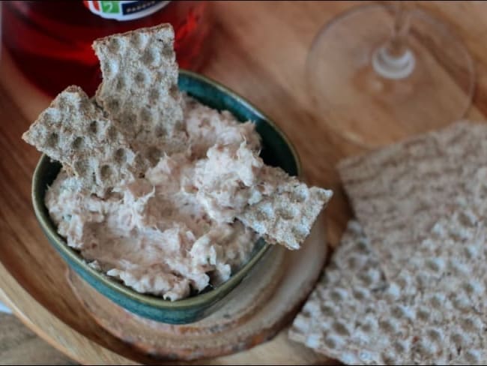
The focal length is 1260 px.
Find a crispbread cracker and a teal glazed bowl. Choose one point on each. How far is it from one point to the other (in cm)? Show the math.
Crispbread cracker: pixel (142, 88), depth ≈ 49.1 cm
Teal glazed bowl: pixel (207, 297), depth ≈ 49.2 cm
Gap in the image plane ≈ 8.5 cm
Depth gap = 49.2 - 49.1 = 0.1 cm
Straight-line distance = √(gap in the image plane² + depth gap²) = √(8.5² + 0.1²) = 8.5 cm
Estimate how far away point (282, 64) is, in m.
0.625
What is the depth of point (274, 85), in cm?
61.7
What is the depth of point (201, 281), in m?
0.492
